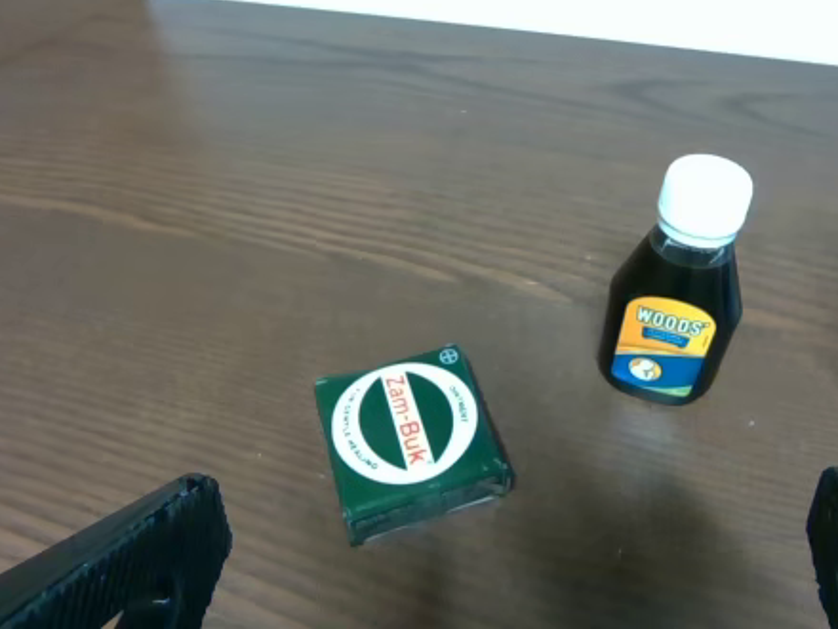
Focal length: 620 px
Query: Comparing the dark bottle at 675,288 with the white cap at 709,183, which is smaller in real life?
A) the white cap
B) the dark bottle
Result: A
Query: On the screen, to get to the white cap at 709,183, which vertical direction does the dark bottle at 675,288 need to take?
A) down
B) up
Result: B
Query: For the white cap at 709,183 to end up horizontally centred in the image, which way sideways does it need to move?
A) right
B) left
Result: B
